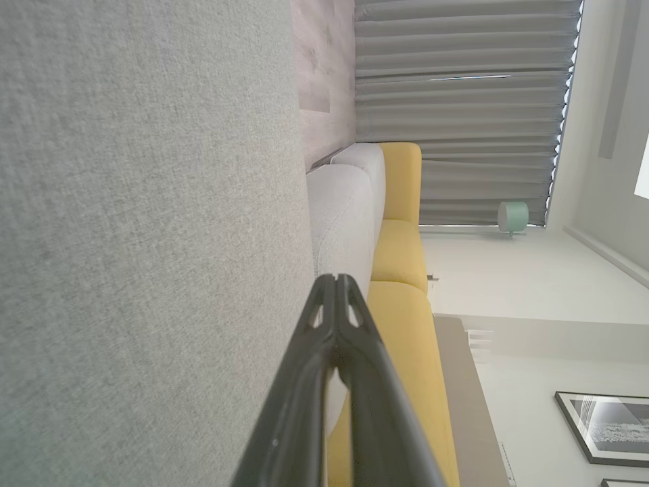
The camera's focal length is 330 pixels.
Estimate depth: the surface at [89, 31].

That's 12.7 centimeters.

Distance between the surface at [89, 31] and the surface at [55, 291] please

My estimate is 9.9 centimeters.

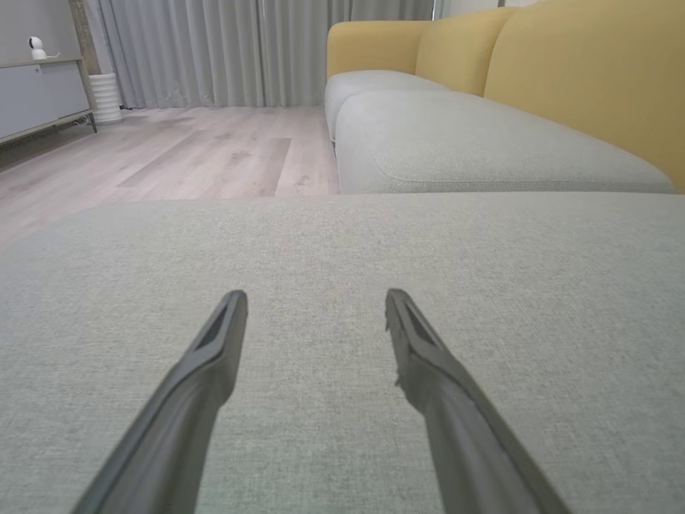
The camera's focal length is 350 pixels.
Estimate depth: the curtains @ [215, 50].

That's 318.1 centimeters.

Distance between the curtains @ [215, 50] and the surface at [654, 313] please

My estimate is 379.5 centimeters.

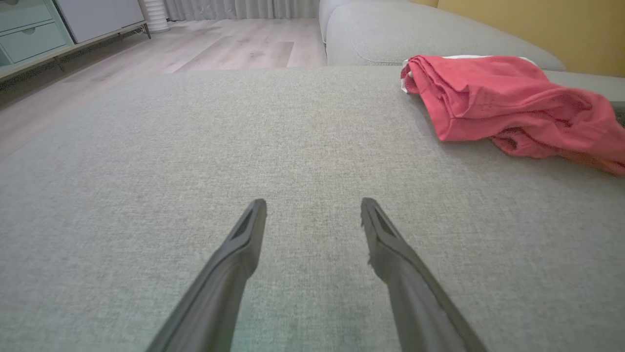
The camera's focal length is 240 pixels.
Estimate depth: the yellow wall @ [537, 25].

That's 67.7 centimeters.

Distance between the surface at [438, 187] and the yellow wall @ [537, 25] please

My estimate is 92.7 centimeters.

